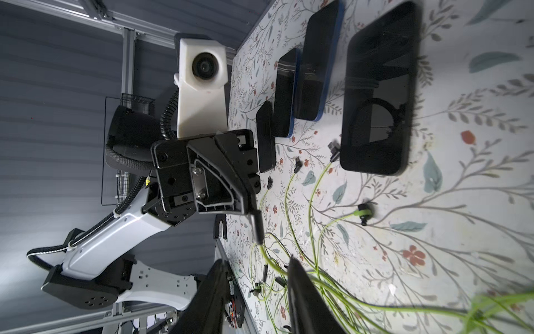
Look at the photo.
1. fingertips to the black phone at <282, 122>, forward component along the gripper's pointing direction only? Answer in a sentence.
Depth-wise, along the approach, the black phone at <282, 122> lies in front of the fingers by 11.5 in.
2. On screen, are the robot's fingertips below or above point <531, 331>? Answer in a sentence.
The robot's fingertips appear above point <531, 331> in the photo.
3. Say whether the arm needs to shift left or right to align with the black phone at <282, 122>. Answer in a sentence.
Relative to my fingers, the black phone at <282, 122> is on my right.
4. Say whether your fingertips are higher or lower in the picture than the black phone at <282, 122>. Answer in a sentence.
In the picture, the fingertips appear lower than the black phone at <282, 122>.
